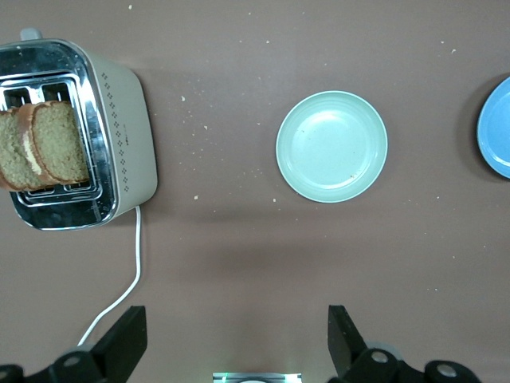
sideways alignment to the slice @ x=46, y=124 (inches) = left 10
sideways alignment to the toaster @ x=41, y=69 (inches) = left 10
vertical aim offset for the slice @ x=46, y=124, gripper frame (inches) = up 5
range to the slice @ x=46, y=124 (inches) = 15
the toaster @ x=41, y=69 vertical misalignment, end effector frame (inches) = up 8
